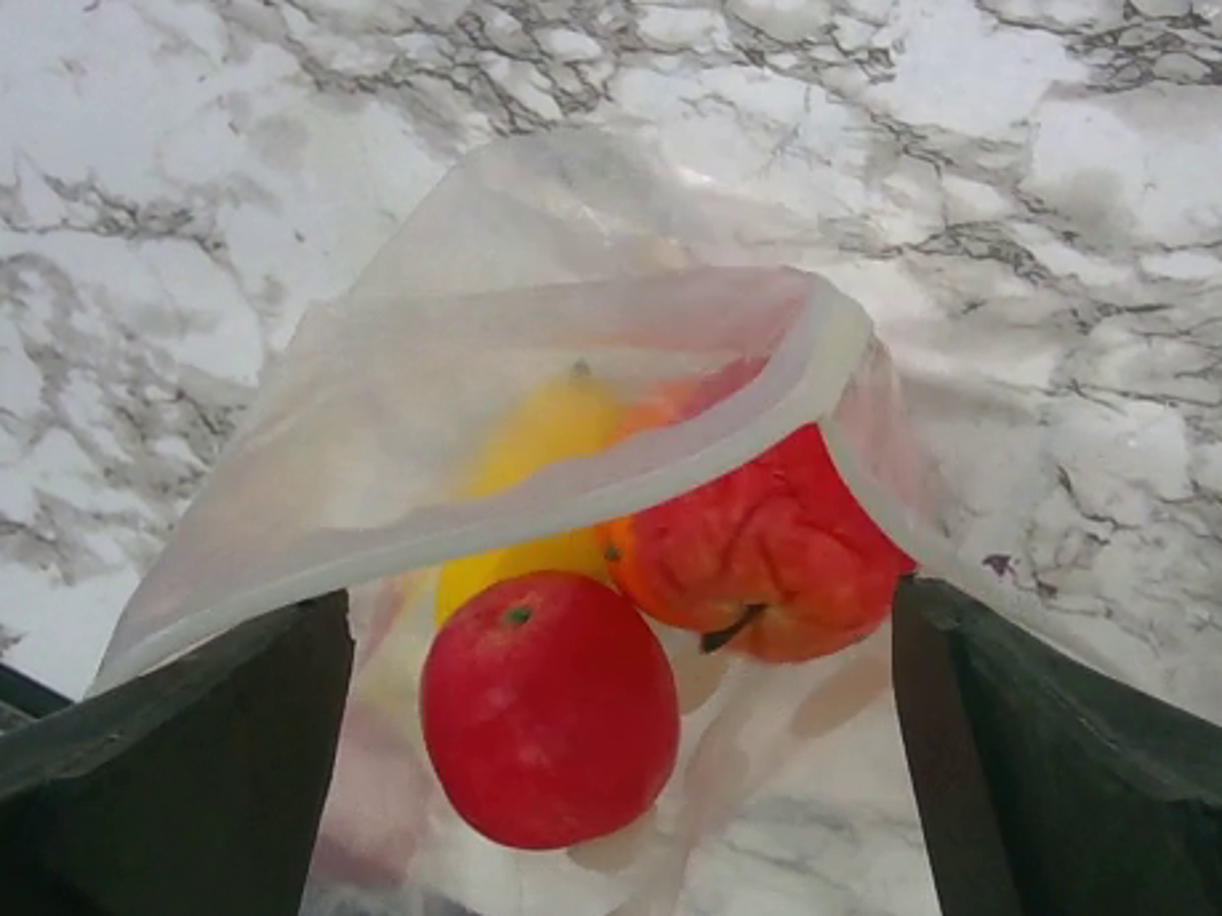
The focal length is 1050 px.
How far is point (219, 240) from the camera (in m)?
0.432
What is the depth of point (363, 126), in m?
0.405
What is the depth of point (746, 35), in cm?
35.5
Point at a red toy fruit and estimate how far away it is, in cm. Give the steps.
Position in the image: (547, 683)
Endpoints: (506, 581), (592, 838)
Apparent size = sqrt((592 - 506)^2 + (838 - 581)^2) = 271 px
True size ≈ 7.4 cm
Depth = focal length * true size / apparent size = 1050 * 7.4 / 271 = 28.7 cm
